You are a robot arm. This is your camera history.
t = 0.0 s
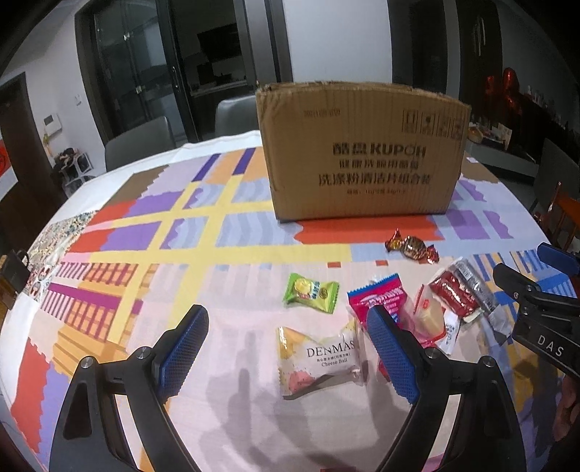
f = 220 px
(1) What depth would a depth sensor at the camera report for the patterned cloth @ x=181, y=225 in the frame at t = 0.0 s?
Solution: Looks like 30.0 cm.
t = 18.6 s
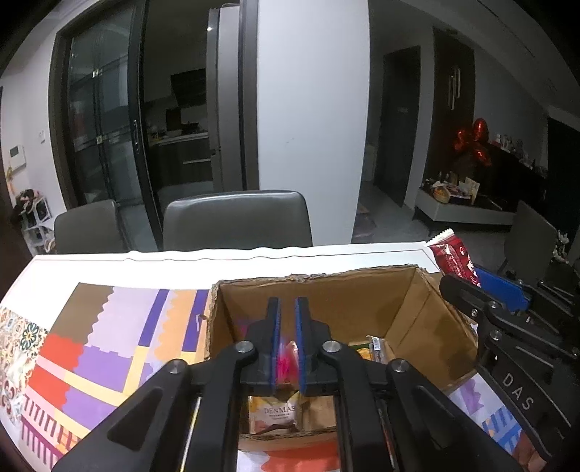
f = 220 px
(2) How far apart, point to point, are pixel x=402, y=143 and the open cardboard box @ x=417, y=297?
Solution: Roughly 284.7 cm in a straight line.
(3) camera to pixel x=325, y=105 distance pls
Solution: Its depth is about 98.6 cm.
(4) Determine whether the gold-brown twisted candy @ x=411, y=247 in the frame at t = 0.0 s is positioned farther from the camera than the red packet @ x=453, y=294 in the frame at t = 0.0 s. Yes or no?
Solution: Yes
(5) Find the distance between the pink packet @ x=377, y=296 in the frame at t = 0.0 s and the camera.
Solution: Depth: 16.0 cm.
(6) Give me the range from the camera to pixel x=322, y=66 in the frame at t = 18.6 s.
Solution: I'd say 85.3 cm.
